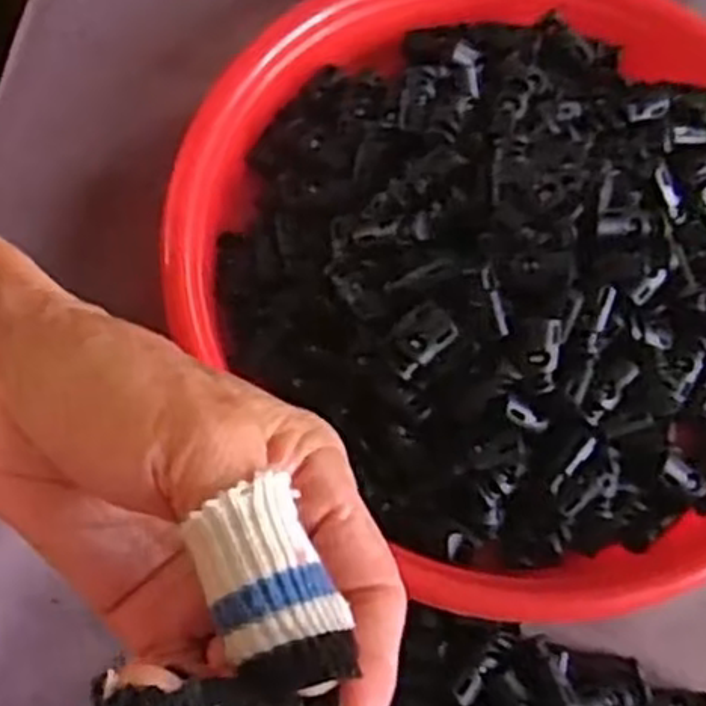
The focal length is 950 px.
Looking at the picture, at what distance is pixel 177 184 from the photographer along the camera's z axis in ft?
1.165

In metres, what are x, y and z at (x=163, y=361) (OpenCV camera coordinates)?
(-0.042, 0.002, 0.204)

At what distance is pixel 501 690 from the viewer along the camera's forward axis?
325 mm

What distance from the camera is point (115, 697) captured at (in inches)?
6.36

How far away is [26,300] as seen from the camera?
0.217m

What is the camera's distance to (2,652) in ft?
1.051

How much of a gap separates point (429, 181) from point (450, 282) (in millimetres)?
41

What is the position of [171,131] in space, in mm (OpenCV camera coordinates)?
(-75, -88, 384)

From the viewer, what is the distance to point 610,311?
13.90 inches

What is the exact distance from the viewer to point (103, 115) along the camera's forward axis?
385 mm

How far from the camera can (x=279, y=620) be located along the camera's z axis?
7.10 inches

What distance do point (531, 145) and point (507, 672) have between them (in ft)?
0.613

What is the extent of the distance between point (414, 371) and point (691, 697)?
0.506ft

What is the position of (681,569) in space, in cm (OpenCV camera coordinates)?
(11.2, 7.7, 34.8)

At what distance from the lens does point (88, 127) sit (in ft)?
1.257
